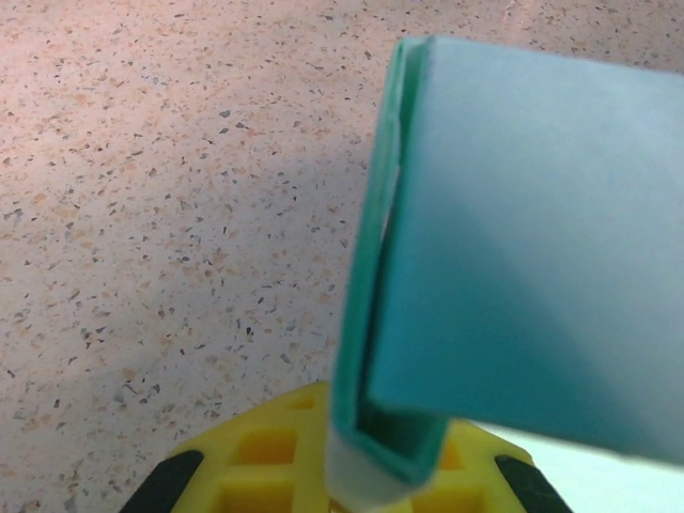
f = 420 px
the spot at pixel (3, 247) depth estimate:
5.4 inches
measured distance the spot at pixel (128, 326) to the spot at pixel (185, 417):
1.3 inches
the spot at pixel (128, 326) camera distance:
5.1 inches
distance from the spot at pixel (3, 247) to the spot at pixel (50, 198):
0.9 inches
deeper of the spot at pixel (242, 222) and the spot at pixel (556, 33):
the spot at pixel (556, 33)
